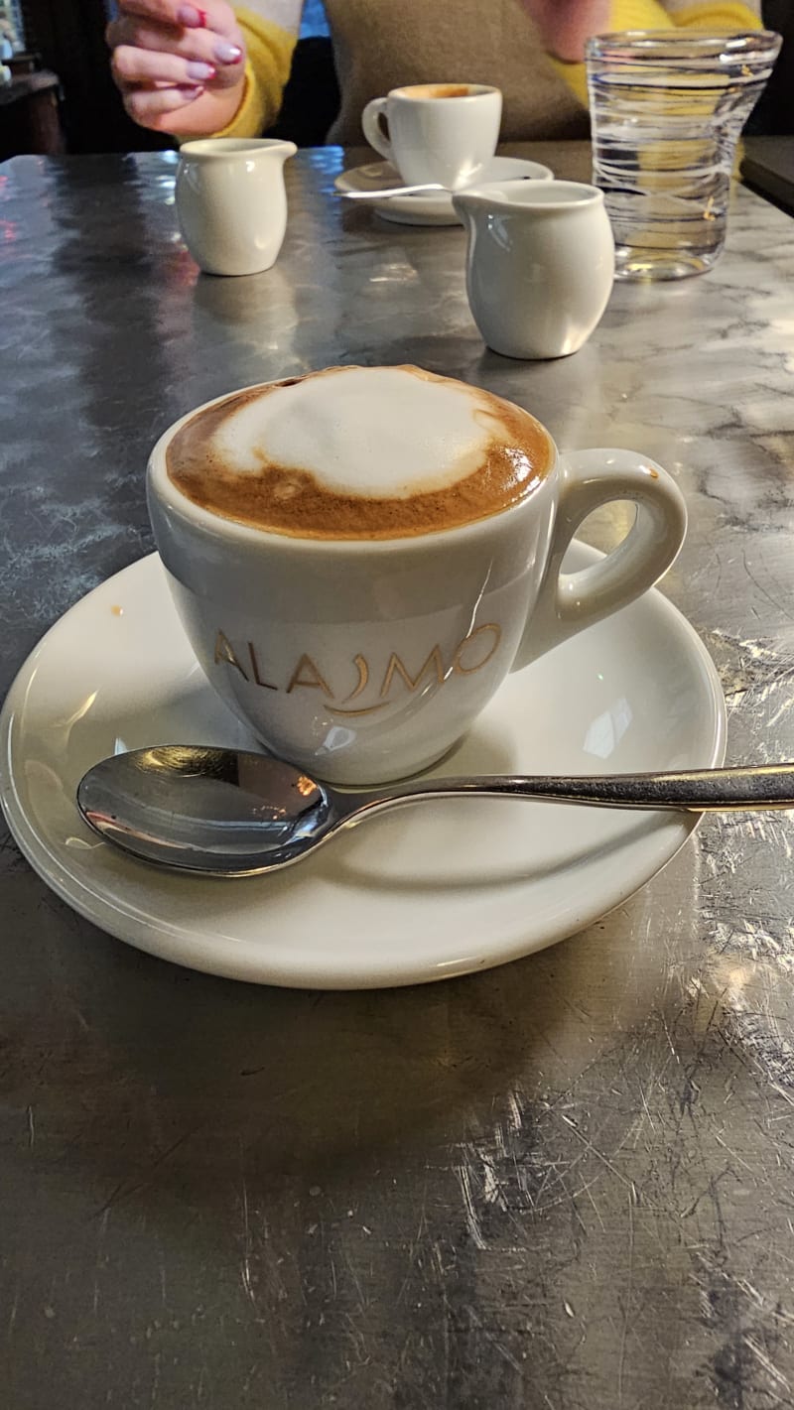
Looking at the clear drinking glass and the cup handle at (620,563), the one that is larger in reality is the clear drinking glass.
The cup handle at (620,563) has a width of 23 mm.
For the white espresso cup at (406,567), the width is 74 mm.
